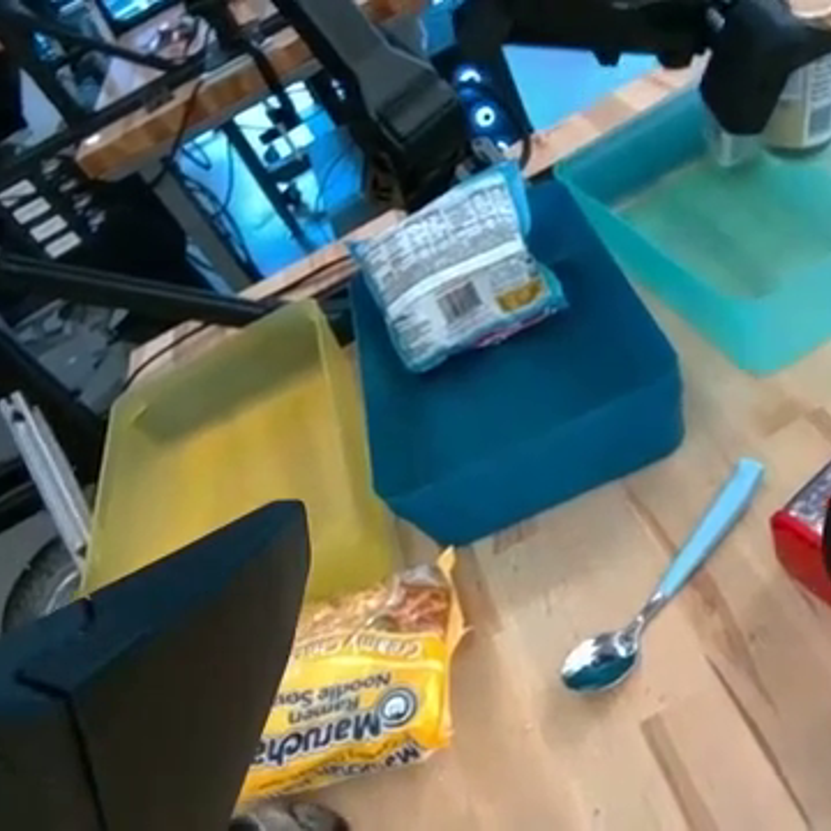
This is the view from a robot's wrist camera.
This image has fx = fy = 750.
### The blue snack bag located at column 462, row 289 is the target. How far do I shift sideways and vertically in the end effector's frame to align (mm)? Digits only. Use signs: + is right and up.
(-49, -54)

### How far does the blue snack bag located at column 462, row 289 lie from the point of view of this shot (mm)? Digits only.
543

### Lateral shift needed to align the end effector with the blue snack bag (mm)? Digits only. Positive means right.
-49

